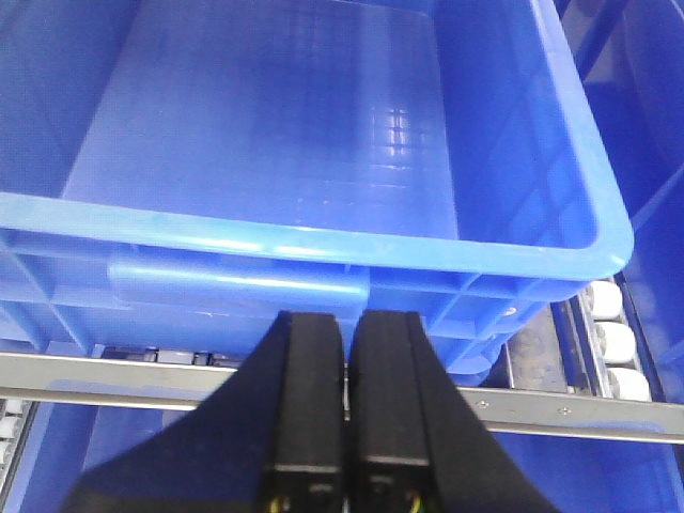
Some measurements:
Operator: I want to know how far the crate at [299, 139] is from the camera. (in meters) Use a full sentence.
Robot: As far as I can tell, the crate at [299, 139] is 0.448 m from the camera.
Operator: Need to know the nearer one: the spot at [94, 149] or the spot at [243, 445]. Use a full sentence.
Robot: The spot at [94, 149] and the spot at [243, 445] differ in depth, and the closer of them is the spot at [243, 445].
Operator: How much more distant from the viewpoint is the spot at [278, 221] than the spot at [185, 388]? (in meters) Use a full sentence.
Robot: How much farther the spot at [278, 221] is than the spot at [185, 388] from the camera: 0.067 m.
